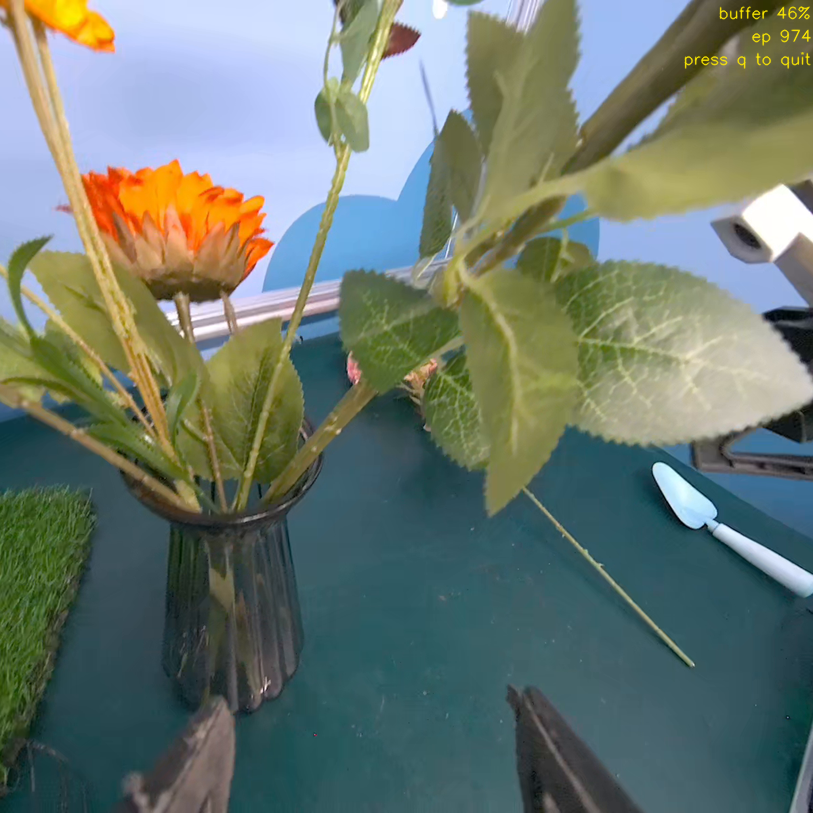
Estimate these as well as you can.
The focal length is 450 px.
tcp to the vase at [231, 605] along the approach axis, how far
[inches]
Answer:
The vase at [231, 605]: 4.9 in.
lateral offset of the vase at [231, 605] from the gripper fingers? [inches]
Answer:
Estimate: 3.1 in to the left.
